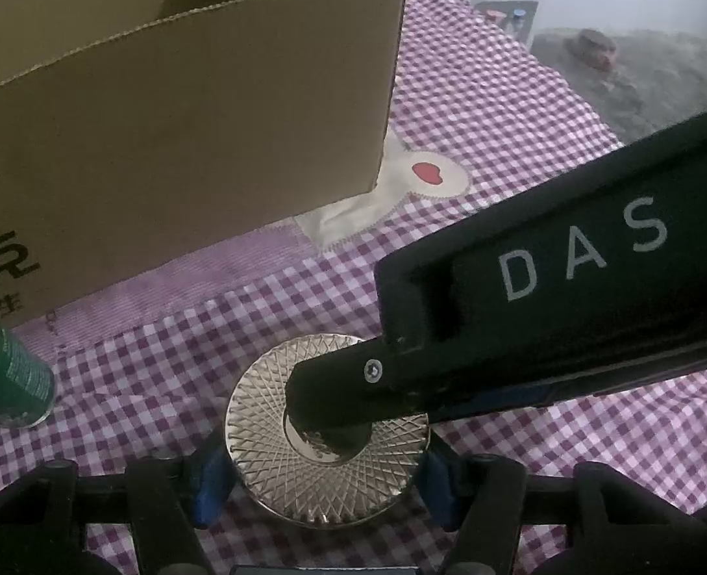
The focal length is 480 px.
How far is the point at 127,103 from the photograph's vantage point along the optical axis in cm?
13.1

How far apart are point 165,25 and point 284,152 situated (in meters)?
0.071

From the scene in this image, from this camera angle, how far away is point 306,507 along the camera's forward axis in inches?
4.41

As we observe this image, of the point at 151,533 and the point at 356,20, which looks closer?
the point at 151,533

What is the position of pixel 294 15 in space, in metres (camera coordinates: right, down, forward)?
(-0.017, -0.083, 0.130)

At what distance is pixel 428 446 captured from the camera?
0.120 meters

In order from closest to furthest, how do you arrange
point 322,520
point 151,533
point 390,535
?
point 151,533
point 322,520
point 390,535

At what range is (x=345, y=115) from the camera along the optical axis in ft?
0.567

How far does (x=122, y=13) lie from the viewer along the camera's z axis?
26.9 centimetres

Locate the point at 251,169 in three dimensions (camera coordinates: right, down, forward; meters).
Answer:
(-0.038, -0.045, 0.177)

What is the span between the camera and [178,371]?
0.597 feet

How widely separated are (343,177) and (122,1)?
22.2 centimetres

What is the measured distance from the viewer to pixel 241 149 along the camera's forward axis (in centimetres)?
16.7

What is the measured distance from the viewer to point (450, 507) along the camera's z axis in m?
0.099

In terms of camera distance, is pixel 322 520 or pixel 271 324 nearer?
pixel 322 520

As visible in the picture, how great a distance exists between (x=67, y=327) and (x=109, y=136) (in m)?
0.095

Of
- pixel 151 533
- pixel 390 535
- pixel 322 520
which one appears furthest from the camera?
pixel 390 535

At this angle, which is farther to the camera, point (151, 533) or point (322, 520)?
point (322, 520)

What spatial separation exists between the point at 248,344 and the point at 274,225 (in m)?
0.053

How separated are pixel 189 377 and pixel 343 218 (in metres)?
0.092

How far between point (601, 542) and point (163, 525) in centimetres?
7.4

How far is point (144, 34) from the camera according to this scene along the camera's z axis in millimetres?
115

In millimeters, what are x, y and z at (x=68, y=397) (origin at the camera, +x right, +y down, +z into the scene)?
(-118, 44, 173)
